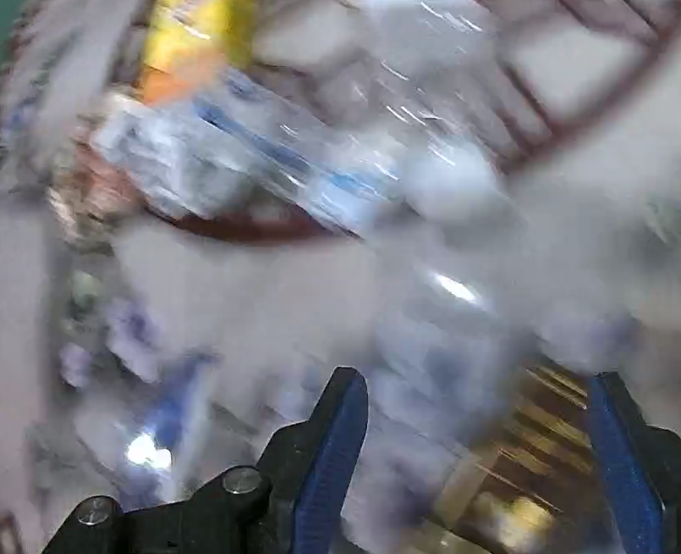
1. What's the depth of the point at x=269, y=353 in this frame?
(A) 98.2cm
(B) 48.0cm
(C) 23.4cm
C
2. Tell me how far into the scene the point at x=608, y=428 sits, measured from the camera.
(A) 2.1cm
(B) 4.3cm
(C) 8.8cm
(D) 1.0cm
C
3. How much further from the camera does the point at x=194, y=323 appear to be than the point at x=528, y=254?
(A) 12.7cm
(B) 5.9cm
B
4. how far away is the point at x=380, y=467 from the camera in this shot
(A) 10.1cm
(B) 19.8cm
B
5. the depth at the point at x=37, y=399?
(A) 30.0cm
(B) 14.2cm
A
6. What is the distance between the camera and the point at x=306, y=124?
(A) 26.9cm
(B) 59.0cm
A
